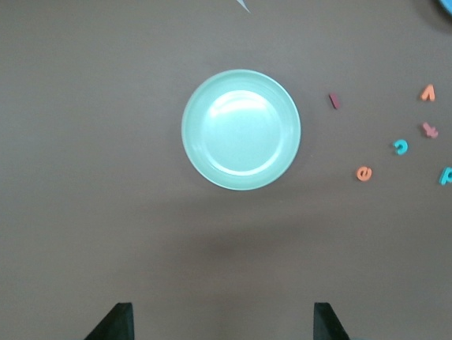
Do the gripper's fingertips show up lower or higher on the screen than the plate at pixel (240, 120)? lower
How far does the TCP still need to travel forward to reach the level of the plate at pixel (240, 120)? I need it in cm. 37.5 cm
